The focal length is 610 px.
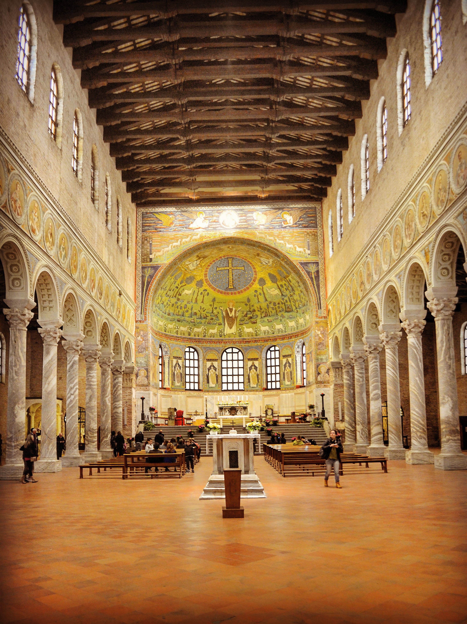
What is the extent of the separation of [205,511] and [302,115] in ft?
71.4

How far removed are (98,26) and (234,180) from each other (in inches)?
692

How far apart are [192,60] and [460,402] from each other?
2396 centimetres

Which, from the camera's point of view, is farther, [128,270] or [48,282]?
[128,270]

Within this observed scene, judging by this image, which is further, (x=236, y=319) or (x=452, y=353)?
(x=236, y=319)

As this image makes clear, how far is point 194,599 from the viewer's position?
5.55 m

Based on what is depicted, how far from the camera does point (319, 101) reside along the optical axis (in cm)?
2973

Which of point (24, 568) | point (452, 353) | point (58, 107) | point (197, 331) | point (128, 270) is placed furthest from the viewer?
point (197, 331)

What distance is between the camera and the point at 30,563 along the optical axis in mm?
7086

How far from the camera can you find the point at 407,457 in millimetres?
22422

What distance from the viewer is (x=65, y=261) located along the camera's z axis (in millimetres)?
22797

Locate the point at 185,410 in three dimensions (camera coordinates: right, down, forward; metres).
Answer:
(-3.60, 7.42, 46.06)

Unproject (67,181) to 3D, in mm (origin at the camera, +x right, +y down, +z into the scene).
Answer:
(-6296, -4940, 23078)

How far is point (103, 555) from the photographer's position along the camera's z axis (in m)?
7.54

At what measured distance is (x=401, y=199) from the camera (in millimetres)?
21844

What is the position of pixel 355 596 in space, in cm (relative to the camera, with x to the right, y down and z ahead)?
(112, 260, 559)

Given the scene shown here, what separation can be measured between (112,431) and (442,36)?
25.6 m

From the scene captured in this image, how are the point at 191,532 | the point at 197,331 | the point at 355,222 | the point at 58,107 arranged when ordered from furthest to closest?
the point at 197,331 → the point at 355,222 → the point at 58,107 → the point at 191,532

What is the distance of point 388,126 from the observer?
23922mm

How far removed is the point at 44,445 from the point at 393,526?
1537 cm

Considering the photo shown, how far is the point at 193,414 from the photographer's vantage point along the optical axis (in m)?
44.8

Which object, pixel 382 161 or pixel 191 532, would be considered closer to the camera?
pixel 191 532

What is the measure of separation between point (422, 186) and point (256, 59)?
11712 millimetres
